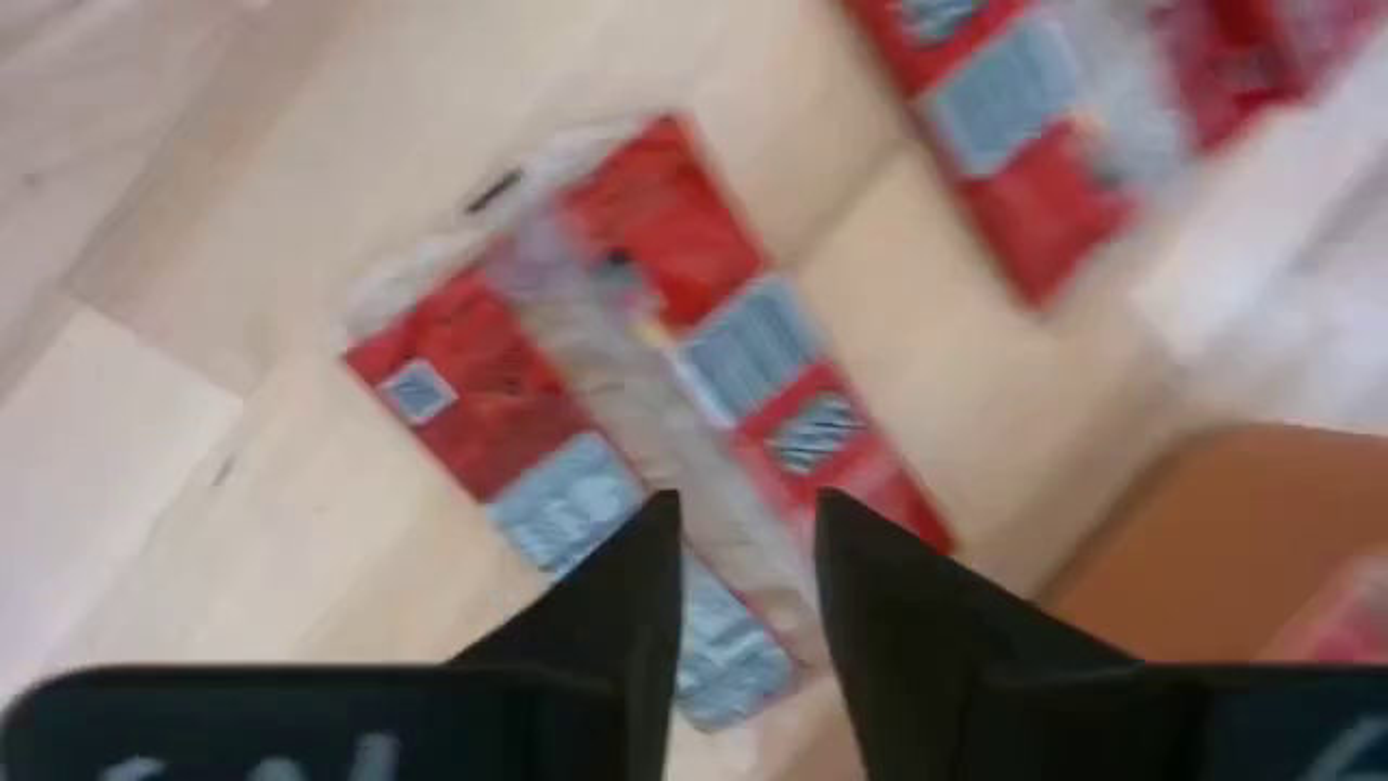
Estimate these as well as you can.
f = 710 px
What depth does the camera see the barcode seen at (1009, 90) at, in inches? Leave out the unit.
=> 7.5
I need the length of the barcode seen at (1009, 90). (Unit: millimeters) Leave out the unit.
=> 42
